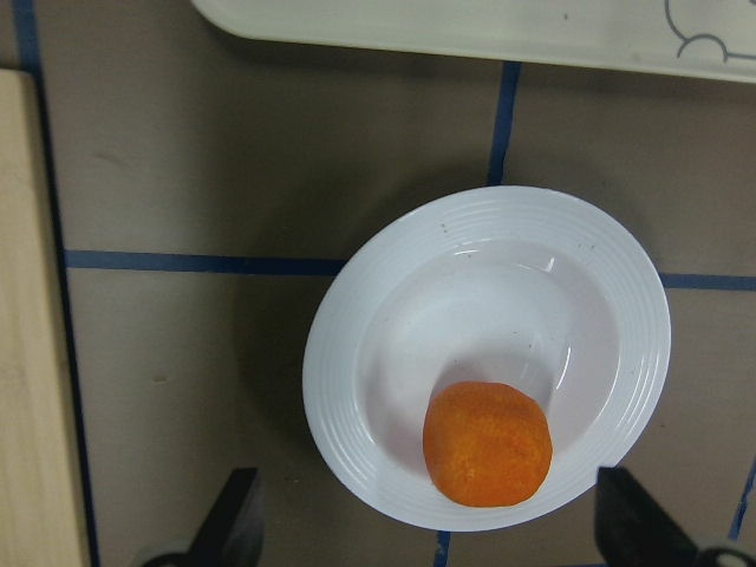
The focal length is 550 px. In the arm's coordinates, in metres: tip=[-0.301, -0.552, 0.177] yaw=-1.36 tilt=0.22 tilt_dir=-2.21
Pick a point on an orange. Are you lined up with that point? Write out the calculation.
Orange: pixel (487, 440)
Where the gripper would land: (365, 317)
Error right in the image ≈ 0.060 m
Error up in the image ≈ -0.063 m
Image right, in the arm's axes = (cos(yaw), sin(yaw)) = (cos(-1.36), sin(-1.36)) = (0.209, -0.978)
Image up, in the arm's axes = (-sin(yaw), cos(yaw)) = (0.978, 0.209)
Move = error right * image right + error up * image up = 0.060 * (0.209, -0.978) + (-0.063) * (0.978, 0.209) = (-0.049, -0.072) m
New position = tip + move = (-0.301, -0.552) + (-0.049, -0.072) = (-0.350, -0.624) m
Distance to move = sqrt((-0.049)^2 + (-0.072)^2) = 0.087 m
Lined up (within 0.02 m)? 0.087 >= 0.02, so no
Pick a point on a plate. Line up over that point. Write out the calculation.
Plate: pixel (521, 288)
Where the gripper would land: (365, 317)
Error right in the image ≈ 0.095 m
Error up in the image ≈ 0.006 m
Image right, in the arm's axes = (cos(yaw), sin(yaw)) = (cos(-1.36), sin(-1.36)) = (0.209, -0.978)
Image up, in the arm's axes = (-sin(yaw), cos(yaw)) = (0.978, 0.209)
Move = error right * image right + error up * image up = 0.095 * (0.209, -0.978) + 0.006 * (0.978, 0.209) = (0.026, -0.092) m
New position = tip + move = (-0.301, -0.552) + (0.026, -0.092) = (-0.275, -0.644) m
Distance to move = sqrt(0.026^2 + (-0.092)^2) = 0.096 m
Already lined up (within 0.02 m)? 0.096 >= 0.02, so no
